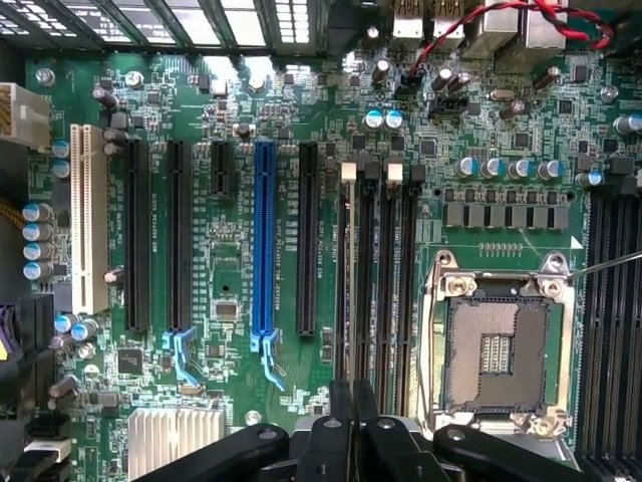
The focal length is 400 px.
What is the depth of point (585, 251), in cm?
19.6
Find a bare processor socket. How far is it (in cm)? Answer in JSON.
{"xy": [497, 351], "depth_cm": 19.8}
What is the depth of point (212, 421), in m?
0.194
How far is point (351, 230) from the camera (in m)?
0.188
